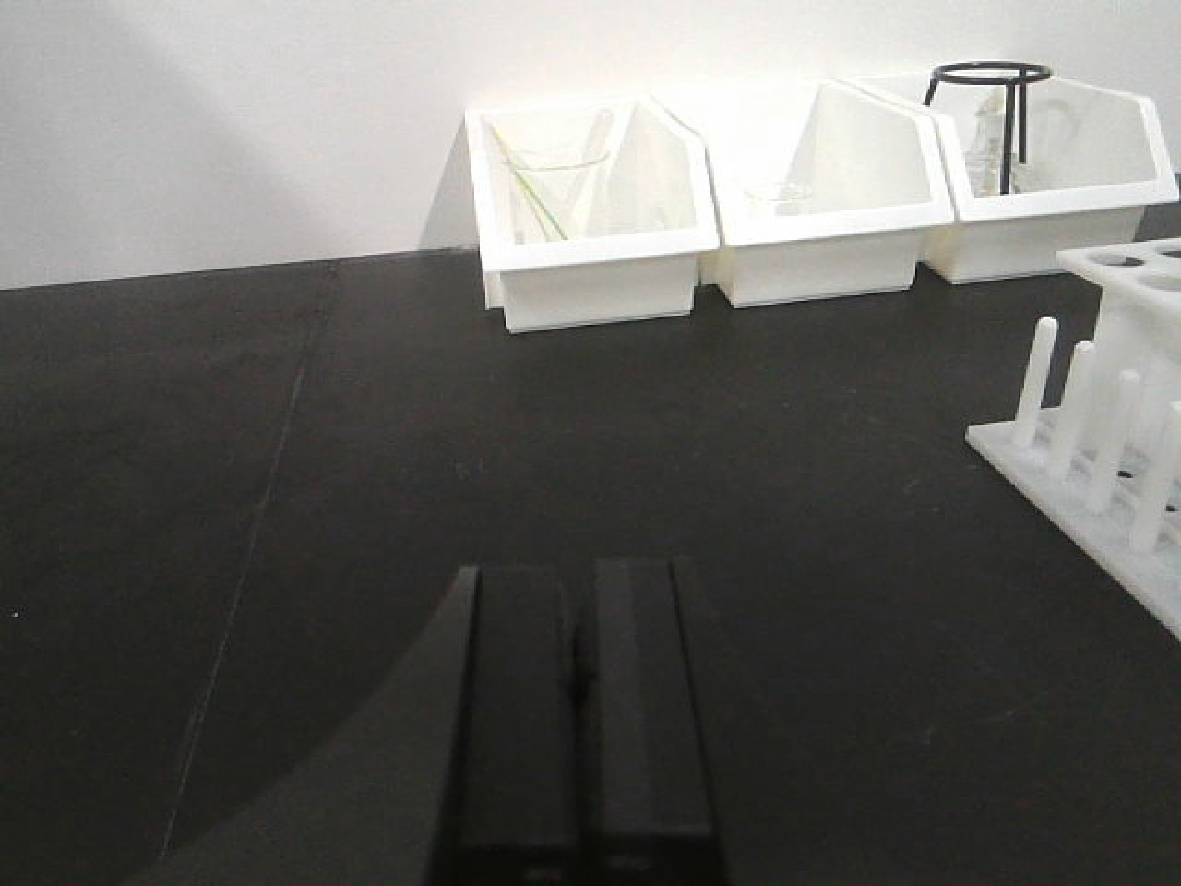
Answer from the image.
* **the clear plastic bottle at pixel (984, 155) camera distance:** 0.681 m
